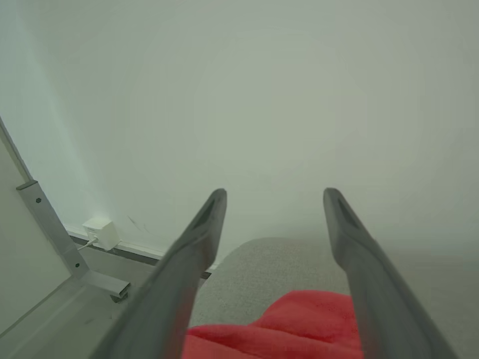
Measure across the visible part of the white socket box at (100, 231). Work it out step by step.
True span ≈ 11.5 cm
Opposite edges: (95, 217), (108, 249)
Apparent span = √((108 − 95)² + (249 − 217)²) = 35 px
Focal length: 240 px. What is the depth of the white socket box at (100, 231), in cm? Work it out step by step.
Depth = focal length × true span ÷ apparent span = 240 × 11.5 ÷ 35 = 78.9 cm
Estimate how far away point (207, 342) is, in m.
0.163
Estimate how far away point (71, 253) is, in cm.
67.9
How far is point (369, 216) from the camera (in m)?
0.454
